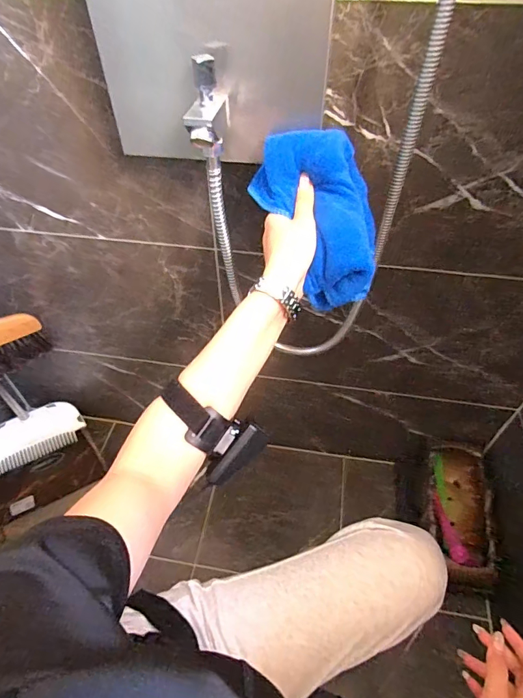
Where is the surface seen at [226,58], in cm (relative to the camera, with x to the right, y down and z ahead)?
(-3.4, -28.6, 41.0)

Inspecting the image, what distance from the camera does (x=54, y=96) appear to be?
1.672ft

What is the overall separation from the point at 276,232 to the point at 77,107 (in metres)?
0.325

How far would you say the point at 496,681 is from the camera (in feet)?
1.256

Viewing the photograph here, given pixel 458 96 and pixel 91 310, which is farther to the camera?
pixel 91 310

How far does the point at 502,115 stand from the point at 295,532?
32.99 inches

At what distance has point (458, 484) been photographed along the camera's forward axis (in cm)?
91.8

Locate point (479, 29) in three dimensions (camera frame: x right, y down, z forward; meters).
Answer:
(0.207, -0.304, 0.397)

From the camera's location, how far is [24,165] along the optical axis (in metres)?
0.603

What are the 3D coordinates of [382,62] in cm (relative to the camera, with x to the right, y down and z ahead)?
(12.5, -29.6, 43.1)

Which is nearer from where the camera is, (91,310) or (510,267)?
(510,267)

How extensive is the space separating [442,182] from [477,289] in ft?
0.641

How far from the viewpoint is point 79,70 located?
480mm

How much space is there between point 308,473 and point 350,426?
16.7cm

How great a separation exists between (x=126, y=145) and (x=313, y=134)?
0.210m

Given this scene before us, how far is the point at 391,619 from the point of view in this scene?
457mm

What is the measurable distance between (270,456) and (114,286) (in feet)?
1.773

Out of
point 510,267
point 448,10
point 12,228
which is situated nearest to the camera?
point 448,10

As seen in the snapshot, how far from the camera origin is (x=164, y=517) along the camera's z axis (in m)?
0.352

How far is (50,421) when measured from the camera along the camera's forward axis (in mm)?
1003

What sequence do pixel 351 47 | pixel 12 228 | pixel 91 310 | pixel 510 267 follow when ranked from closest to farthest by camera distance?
pixel 351 47 < pixel 510 267 < pixel 12 228 < pixel 91 310

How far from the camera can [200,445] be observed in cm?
37.0
